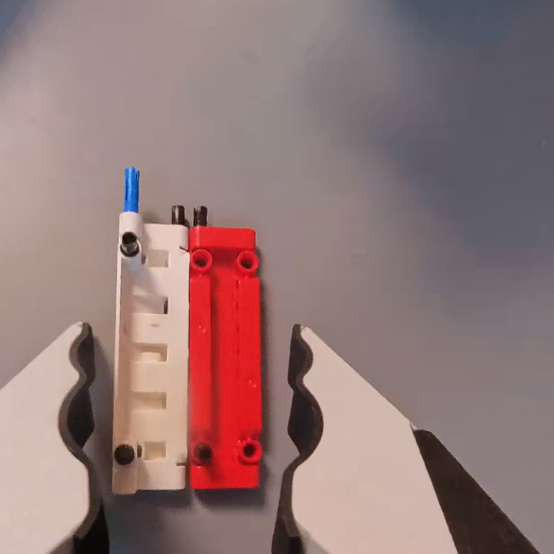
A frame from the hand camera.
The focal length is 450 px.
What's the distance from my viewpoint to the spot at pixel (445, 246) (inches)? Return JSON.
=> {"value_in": 7.7}
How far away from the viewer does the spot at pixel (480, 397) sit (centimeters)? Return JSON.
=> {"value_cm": 18.3}
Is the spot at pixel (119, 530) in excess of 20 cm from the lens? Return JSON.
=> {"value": false}
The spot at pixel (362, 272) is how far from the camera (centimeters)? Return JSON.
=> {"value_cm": 18.3}
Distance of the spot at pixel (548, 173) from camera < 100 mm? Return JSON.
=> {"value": false}
